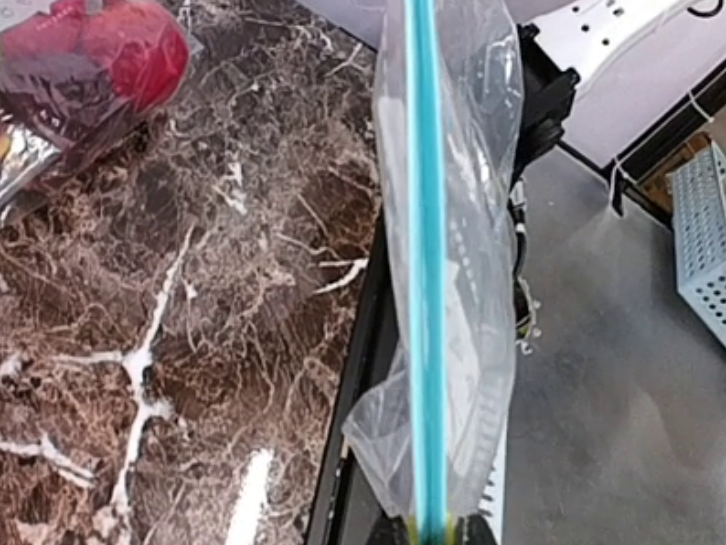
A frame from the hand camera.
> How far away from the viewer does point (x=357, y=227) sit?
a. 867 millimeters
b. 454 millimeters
b
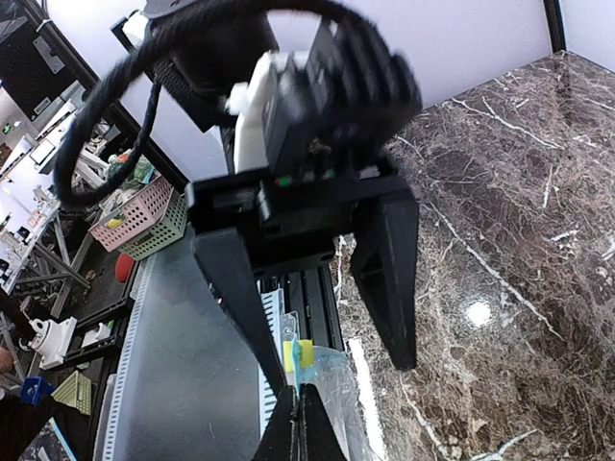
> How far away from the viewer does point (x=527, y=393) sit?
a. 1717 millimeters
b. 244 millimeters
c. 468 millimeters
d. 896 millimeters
b
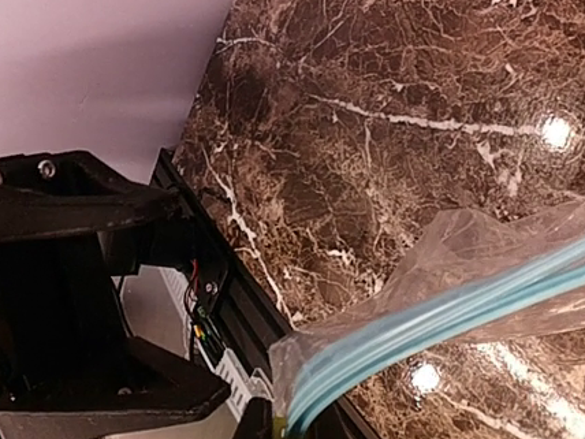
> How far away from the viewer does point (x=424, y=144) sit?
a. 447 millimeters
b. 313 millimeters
b
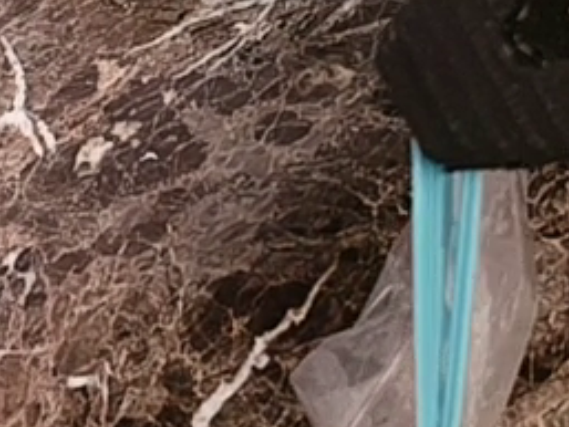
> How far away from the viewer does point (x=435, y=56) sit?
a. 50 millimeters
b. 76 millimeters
b
